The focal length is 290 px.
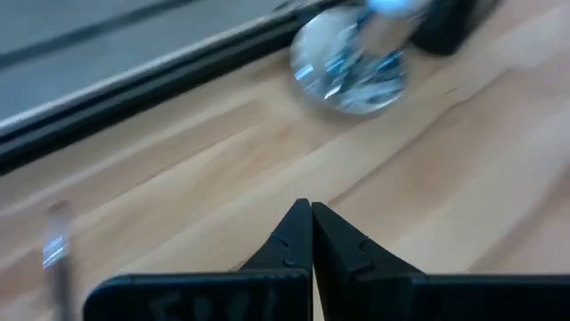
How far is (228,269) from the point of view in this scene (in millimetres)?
186

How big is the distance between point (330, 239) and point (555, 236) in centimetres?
24.8

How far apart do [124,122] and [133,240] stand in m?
0.090

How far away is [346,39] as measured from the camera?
0.767ft

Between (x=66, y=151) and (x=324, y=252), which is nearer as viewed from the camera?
(x=324, y=252)

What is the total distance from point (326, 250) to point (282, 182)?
0.137 m

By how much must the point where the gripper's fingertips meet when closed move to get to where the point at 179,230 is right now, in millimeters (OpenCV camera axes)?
(-82, 26, 83)

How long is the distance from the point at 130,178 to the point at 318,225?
0.168m

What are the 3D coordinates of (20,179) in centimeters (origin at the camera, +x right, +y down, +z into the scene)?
(-18.2, 1.1, 19.4)

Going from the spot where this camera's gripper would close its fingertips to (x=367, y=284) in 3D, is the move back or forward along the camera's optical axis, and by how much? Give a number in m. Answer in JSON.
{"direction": "back", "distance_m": 0.057}

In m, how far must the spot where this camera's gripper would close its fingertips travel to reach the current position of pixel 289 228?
0.031

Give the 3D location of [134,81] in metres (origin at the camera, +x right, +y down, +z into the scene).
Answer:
(-0.118, -0.063, 0.221)

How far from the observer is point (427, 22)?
0.811 ft

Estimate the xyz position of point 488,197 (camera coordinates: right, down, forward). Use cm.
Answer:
(16.1, 2.8, 22.9)

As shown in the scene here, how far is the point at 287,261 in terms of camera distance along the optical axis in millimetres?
62

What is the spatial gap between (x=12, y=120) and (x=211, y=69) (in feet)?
0.472

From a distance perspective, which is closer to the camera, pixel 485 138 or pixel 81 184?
pixel 81 184

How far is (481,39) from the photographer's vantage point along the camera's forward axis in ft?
0.993

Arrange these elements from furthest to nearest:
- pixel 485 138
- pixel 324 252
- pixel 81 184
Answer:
pixel 485 138
pixel 81 184
pixel 324 252

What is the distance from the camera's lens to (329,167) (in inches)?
8.80

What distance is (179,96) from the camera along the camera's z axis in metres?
0.233

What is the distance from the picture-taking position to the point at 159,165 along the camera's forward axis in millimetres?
209

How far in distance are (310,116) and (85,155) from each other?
17.1cm

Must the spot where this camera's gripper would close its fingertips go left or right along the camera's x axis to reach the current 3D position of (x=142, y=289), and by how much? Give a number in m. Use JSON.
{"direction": "left", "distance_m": 0.028}

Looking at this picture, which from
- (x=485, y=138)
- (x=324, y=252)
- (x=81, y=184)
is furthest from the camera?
(x=485, y=138)

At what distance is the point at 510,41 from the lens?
30.7 centimetres
